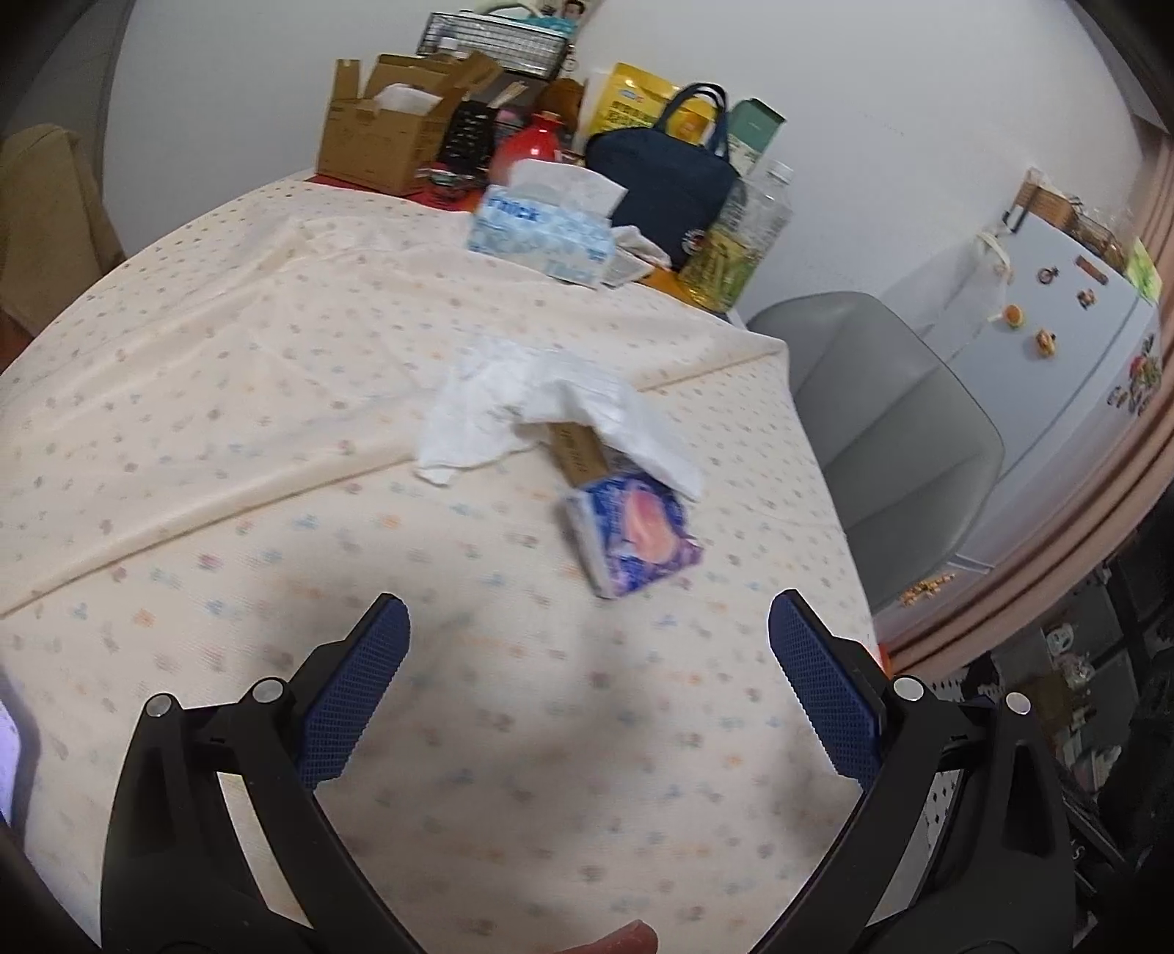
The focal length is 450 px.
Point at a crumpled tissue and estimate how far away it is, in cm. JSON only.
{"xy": [544, 412], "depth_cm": 22.1}
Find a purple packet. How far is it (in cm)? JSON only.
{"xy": [632, 540], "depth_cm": 20.3}
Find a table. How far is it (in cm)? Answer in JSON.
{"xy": [221, 412], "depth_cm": 17.4}
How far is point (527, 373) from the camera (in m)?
0.242
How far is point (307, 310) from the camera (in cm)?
24.5
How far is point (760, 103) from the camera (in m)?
0.593
